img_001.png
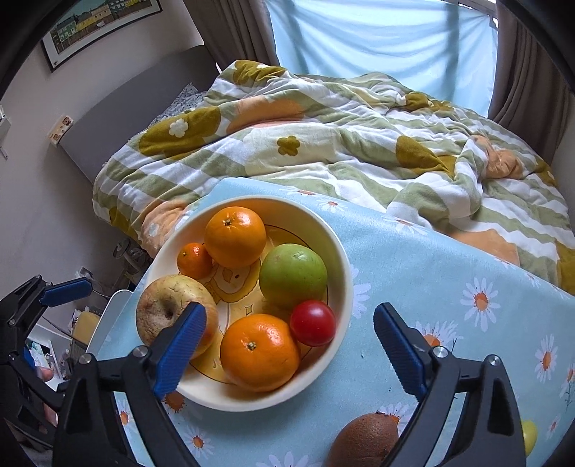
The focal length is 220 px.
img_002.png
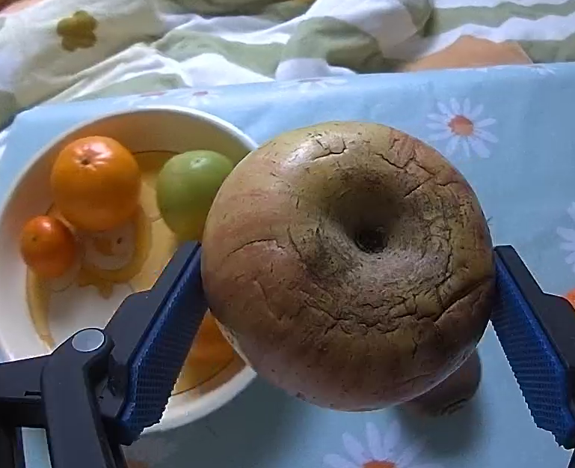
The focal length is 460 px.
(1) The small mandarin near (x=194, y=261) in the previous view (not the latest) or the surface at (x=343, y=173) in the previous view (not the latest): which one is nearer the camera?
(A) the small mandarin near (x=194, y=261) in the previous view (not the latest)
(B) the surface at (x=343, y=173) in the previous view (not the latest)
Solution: (A)
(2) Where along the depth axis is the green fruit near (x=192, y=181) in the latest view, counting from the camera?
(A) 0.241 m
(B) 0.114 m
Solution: (A)
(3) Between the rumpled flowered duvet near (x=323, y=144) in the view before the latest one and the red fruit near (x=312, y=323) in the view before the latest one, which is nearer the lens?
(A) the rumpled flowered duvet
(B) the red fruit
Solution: (B)
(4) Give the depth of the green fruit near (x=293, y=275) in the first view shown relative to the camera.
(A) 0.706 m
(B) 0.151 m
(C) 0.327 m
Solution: (B)
